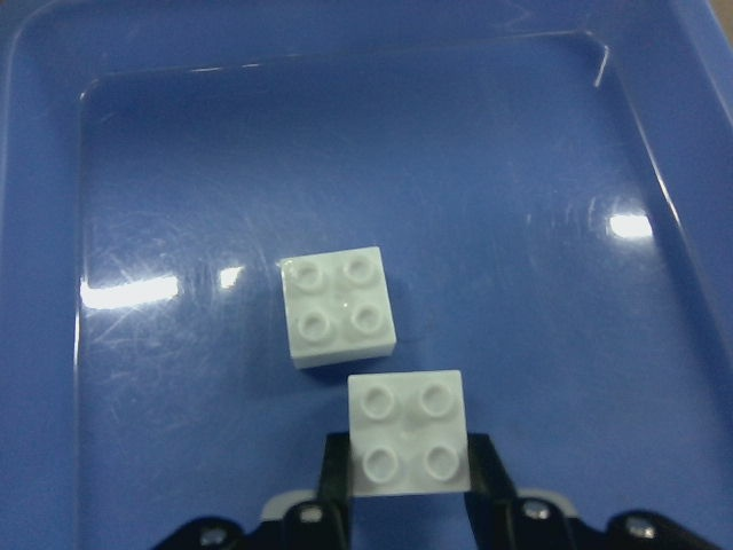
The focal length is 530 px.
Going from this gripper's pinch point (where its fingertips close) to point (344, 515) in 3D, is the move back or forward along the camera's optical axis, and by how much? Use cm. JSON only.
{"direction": "back", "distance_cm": 4.6}

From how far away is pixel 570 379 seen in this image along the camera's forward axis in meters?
0.176

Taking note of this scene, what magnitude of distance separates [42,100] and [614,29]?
0.222 meters

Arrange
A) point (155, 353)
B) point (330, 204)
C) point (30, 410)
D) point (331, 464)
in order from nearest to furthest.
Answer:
point (331, 464), point (30, 410), point (155, 353), point (330, 204)

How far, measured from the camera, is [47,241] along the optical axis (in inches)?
6.79

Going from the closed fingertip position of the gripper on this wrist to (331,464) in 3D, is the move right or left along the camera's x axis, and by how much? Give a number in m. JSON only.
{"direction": "left", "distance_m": 0.021}

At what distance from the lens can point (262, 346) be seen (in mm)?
175

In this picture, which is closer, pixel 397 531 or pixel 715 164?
pixel 397 531

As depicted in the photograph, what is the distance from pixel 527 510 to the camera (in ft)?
0.364

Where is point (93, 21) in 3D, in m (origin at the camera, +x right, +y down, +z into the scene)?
(-0.101, -0.090, 0.189)

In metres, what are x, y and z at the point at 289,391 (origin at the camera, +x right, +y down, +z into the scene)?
(-0.027, 0.039, 0.170)

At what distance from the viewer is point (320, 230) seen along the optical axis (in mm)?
190

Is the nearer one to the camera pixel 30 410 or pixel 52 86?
pixel 30 410

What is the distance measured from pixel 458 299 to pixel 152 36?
15.0 cm

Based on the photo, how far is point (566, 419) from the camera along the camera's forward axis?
0.171 metres

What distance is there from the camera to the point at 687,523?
0.531 ft

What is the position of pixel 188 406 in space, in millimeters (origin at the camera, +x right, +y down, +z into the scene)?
(-58, 43, 167)

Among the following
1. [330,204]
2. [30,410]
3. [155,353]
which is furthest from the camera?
[330,204]

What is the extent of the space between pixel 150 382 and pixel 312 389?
5.2 cm

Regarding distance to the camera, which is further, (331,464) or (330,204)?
(330,204)

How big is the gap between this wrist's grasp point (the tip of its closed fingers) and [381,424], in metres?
0.027

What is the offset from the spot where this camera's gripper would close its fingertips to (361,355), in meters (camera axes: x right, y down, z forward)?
(-0.015, -0.034, 0.005)

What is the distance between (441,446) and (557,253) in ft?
0.291

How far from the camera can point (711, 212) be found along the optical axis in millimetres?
187

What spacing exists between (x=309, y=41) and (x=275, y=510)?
17.3 cm

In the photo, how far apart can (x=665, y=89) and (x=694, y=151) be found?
28 millimetres

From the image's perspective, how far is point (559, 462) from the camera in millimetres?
167
